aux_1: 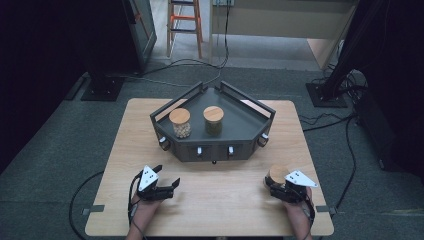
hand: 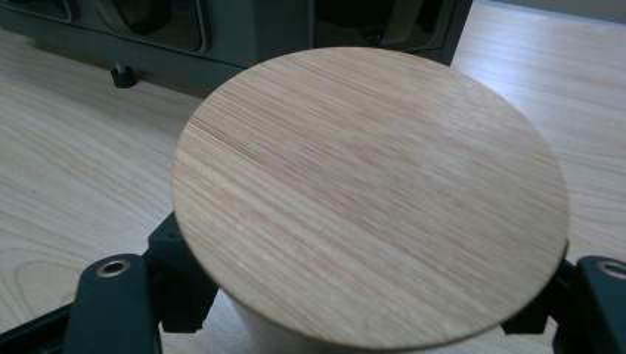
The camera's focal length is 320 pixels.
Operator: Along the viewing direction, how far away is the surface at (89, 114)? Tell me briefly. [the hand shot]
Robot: Somewhere near 20.2 cm.
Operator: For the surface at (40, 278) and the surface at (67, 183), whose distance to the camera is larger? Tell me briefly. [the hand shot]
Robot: The farther one is the surface at (67, 183).
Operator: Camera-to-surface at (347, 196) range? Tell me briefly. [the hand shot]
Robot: Approximately 6.2 cm.
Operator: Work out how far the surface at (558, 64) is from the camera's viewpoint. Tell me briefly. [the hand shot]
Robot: Roughly 24.9 cm.
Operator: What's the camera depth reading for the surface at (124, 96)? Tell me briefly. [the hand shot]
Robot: The camera is 21.6 cm from the surface at (124, 96).
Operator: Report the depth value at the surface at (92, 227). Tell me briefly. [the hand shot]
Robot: About 14.1 cm.
